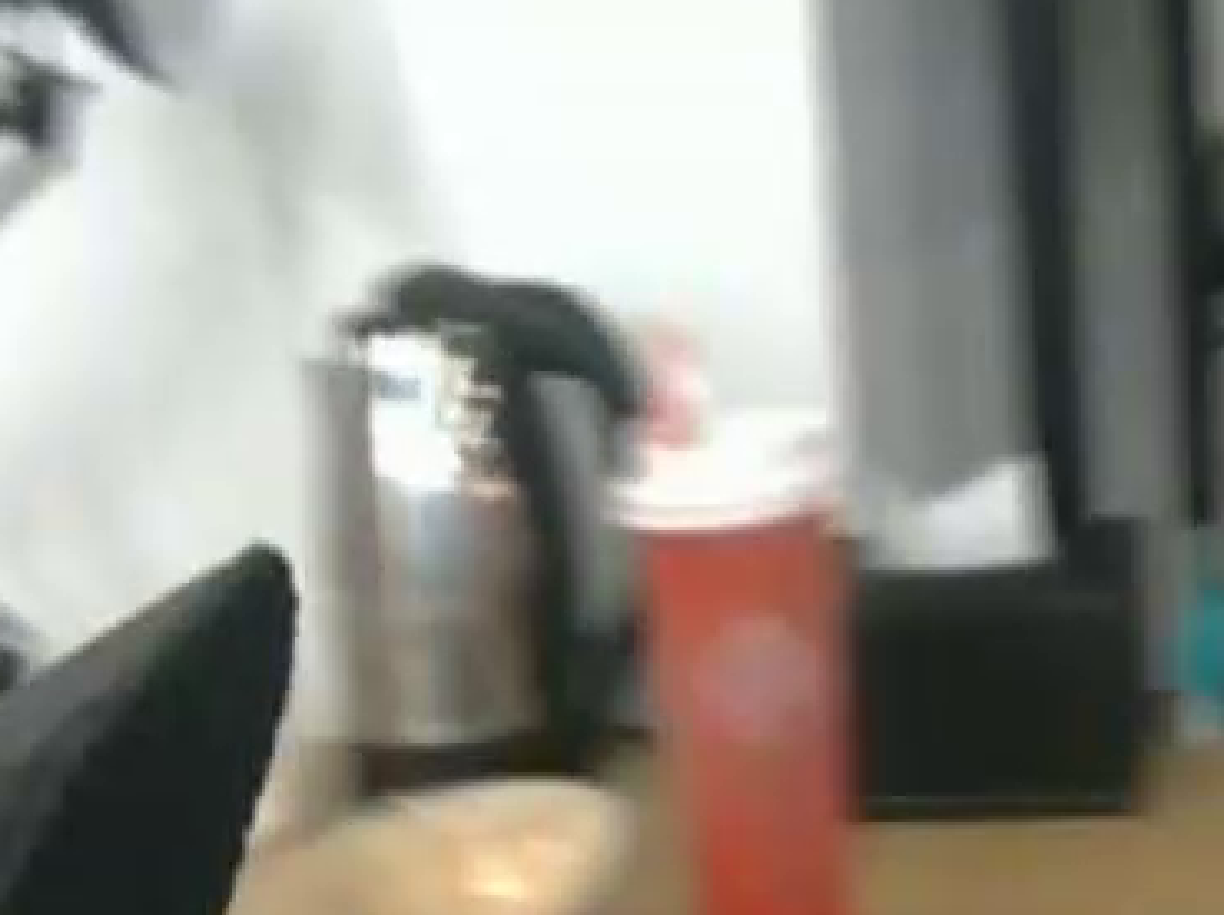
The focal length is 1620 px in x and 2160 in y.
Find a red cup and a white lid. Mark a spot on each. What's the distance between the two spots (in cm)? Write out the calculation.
Red cup: at (744, 565), depth: about 59.6 cm
White lid: at (764, 465), depth: about 60.3 cm
Difference in the image plane: about 2.9 cm
Depth difference = 60.3 - 59.6 = 0.7 cm
Total distance = sqrt(difference in the image plane^2 + depth difference^2) = sqrt(2.9^2 + 0.7^2) = 3.0 cm
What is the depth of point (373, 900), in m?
0.69
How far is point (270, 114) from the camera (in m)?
1.05
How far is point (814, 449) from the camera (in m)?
0.62
